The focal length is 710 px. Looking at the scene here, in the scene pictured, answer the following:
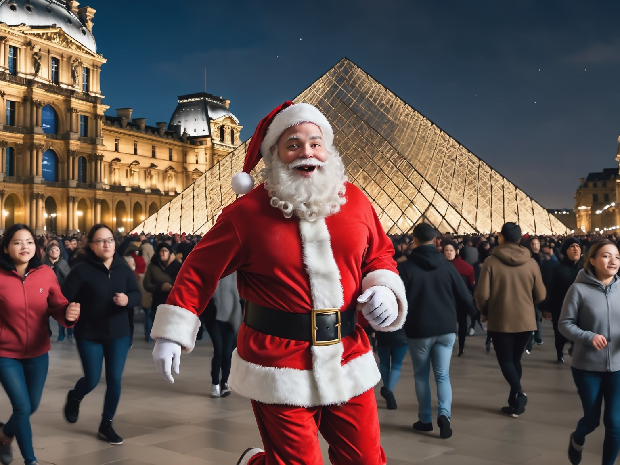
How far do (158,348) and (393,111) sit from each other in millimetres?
21953

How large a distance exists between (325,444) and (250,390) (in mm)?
2095

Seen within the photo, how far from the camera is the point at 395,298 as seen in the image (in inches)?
89.5

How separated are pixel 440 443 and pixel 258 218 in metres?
2.42

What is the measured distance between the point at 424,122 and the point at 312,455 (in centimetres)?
2149

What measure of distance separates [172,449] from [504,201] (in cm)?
1895

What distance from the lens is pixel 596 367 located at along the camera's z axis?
11.0 ft

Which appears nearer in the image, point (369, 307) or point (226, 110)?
point (369, 307)

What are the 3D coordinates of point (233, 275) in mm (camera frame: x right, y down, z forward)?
(-623, 348, 5749)

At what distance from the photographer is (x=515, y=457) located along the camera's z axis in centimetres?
376

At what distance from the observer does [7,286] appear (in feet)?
12.3

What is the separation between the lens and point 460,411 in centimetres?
488

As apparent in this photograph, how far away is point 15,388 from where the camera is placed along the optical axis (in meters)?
3.54

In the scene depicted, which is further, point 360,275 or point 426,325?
point 426,325

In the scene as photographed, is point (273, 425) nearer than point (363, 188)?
Yes

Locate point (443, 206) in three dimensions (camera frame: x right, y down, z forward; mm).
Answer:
(3896, -758, 20625)

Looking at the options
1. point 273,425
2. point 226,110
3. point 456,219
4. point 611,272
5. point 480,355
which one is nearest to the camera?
point 273,425

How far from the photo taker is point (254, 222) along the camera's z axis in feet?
7.30

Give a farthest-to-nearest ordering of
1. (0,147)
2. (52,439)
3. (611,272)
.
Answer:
(0,147)
(52,439)
(611,272)

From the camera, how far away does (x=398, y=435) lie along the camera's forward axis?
14.1 ft

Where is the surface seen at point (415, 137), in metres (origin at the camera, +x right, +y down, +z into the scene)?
(3.37, -3.04, 22.69)

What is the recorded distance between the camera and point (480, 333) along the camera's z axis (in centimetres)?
932

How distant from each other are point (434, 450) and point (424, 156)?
18836 millimetres
